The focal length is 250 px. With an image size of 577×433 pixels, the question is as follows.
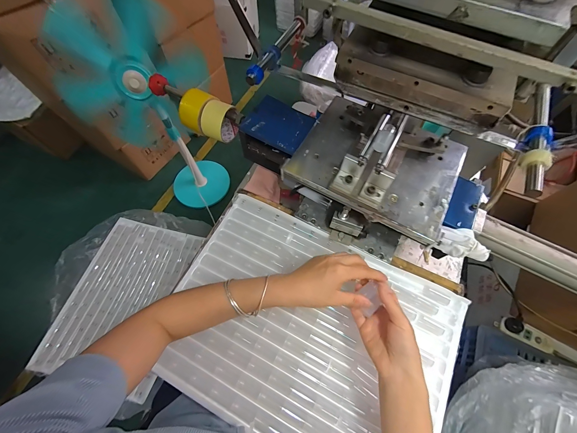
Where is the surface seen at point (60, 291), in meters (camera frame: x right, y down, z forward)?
(-0.691, 0.227, 0.754)

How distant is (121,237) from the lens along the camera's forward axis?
0.820 meters

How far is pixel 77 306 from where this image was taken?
73.0 centimetres

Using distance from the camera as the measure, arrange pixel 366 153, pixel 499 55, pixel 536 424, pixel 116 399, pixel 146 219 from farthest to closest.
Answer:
pixel 146 219, pixel 536 424, pixel 366 153, pixel 116 399, pixel 499 55

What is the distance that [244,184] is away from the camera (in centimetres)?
63.9

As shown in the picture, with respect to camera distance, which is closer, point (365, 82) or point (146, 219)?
point (365, 82)

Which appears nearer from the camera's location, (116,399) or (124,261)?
(116,399)

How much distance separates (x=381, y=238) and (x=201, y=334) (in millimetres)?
356

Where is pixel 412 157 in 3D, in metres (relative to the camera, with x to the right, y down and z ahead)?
(0.209, -0.100, 0.419)

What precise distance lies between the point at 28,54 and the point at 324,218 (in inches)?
41.60

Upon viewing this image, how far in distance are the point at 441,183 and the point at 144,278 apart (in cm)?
83.3

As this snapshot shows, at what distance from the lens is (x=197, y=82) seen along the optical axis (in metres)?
1.213

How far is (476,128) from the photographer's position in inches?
10.49

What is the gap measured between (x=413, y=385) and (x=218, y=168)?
1.216 metres

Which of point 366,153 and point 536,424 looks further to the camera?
point 536,424

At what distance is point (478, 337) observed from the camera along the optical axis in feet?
2.149

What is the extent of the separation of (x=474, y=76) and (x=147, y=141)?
1.260 metres

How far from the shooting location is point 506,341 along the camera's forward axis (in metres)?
0.657

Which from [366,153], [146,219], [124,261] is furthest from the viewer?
[146,219]

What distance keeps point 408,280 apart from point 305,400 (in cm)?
26.1

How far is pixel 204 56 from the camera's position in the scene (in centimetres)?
116.7

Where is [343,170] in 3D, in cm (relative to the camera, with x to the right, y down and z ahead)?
(8.3, -6.9, 37.8)

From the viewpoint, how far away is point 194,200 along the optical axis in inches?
46.84
